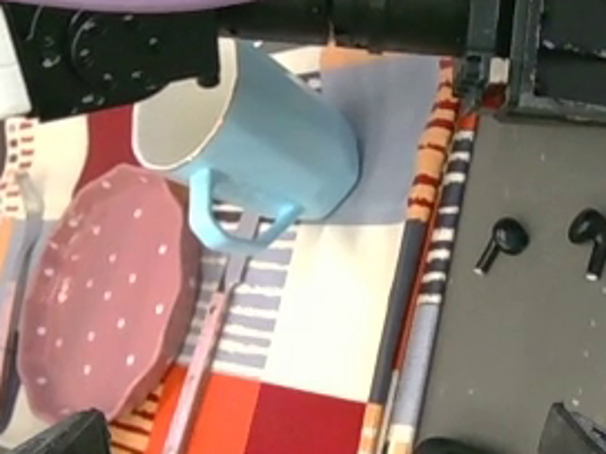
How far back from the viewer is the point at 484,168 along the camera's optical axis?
17.77 inches

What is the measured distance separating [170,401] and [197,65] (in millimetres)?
276

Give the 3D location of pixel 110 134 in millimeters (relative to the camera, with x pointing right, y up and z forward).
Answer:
(-153, 72, 717)

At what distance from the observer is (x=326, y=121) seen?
480mm

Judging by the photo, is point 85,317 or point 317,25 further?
point 85,317

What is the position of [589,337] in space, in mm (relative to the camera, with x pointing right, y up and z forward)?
(127, -49, 379)

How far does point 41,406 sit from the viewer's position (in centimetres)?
63.0

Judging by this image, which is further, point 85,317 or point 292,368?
point 85,317

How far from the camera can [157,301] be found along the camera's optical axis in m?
0.59

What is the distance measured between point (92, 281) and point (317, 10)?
14.29 inches

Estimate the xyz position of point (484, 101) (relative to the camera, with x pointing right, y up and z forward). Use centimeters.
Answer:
(7.3, 5.0, 35.5)

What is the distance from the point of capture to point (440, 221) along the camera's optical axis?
453 mm

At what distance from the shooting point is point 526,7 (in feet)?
1.09

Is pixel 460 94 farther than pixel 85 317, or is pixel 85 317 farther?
pixel 85 317

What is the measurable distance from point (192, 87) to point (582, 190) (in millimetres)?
215

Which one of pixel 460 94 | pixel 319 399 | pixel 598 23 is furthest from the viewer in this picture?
pixel 319 399

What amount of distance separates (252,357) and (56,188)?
316 millimetres

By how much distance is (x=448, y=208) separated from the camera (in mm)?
453

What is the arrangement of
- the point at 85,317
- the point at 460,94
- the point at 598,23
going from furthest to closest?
the point at 85,317
the point at 460,94
the point at 598,23

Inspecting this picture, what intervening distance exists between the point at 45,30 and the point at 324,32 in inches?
4.27

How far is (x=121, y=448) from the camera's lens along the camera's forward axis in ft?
1.89

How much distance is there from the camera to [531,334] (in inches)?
15.70

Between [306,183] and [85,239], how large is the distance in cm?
26.3
